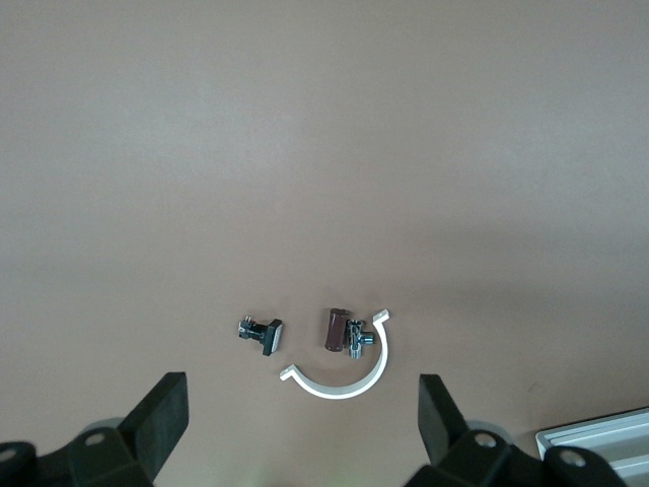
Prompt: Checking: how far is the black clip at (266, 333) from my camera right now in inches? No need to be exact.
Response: 24 inches

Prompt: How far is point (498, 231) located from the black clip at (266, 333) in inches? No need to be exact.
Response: 15 inches

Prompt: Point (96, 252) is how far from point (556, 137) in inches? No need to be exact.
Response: 28 inches

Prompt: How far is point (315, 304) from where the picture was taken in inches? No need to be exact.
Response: 24 inches

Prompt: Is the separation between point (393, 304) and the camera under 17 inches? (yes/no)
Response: No

